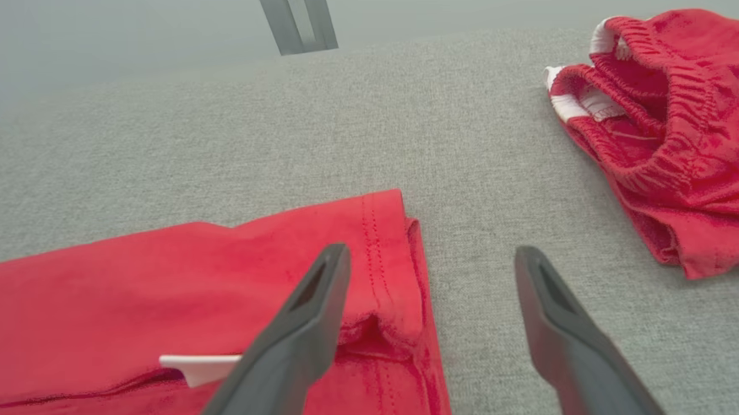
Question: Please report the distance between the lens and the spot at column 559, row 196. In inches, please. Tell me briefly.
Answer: Around 7.6 in.

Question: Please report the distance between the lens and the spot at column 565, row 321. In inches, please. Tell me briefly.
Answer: Around 3.1 in.

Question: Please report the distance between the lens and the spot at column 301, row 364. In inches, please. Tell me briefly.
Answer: Around 3.0 in.

